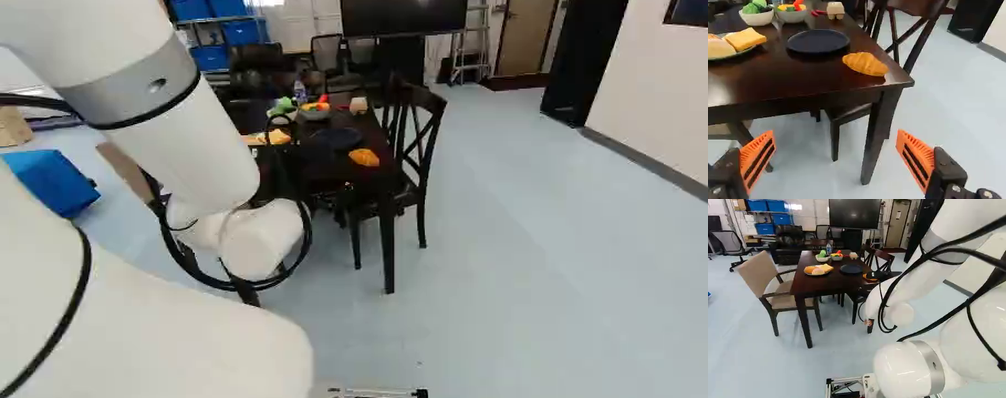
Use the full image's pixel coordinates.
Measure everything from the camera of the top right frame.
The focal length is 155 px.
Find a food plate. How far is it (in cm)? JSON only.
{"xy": [719, 57], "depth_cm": 50.2}
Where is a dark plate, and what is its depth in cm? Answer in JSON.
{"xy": [818, 42], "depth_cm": 62.3}
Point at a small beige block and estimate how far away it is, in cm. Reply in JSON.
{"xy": [835, 9], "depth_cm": 85.5}
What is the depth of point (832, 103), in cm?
41.6
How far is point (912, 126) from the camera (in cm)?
122.4
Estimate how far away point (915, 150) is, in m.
0.140
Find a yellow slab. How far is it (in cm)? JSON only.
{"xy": [745, 38], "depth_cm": 56.9}
